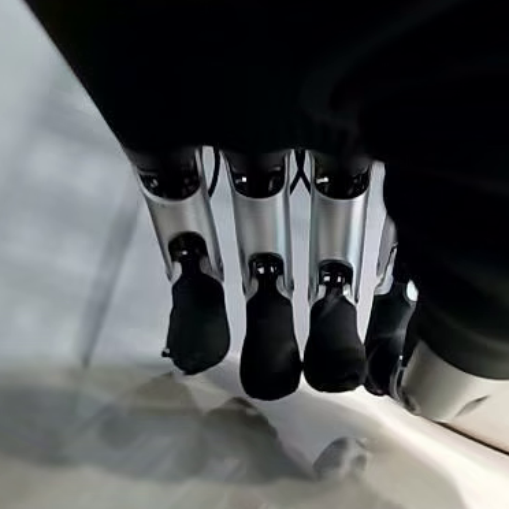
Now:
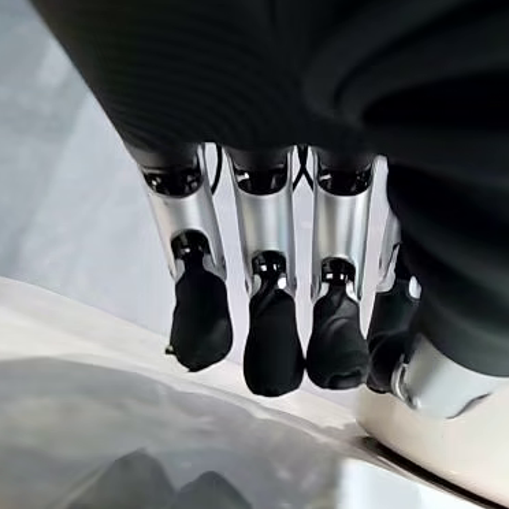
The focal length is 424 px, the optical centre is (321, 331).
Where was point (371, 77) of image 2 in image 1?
on the gripper
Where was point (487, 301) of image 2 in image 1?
on the gripper
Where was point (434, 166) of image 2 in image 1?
on the gripper
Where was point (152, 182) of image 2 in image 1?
on the gripper
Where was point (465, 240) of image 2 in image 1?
on the gripper
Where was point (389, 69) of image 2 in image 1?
on the gripper
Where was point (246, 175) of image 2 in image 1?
on the gripper
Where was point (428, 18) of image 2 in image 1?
on the gripper
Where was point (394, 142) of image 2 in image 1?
on the gripper
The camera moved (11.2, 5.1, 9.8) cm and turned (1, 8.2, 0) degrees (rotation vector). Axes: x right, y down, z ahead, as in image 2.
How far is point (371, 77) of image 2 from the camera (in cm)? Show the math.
Match in image 1: it moves with the camera, so can't triangulate
Estimated depth ≈ 5.5 cm
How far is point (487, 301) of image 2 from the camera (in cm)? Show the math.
Match in image 1: it moves with the camera, so can't triangulate
Estimated depth ≈ 6.9 cm
